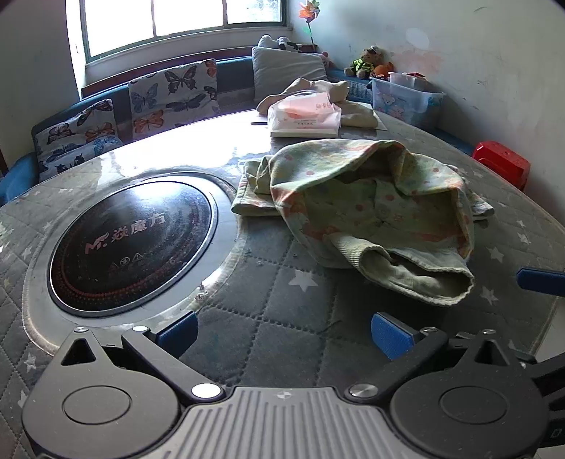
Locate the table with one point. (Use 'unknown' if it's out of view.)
[291, 283]

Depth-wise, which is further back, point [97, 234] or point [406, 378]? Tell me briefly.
Point [97, 234].

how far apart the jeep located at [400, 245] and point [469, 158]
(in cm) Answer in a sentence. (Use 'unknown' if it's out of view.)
unknown

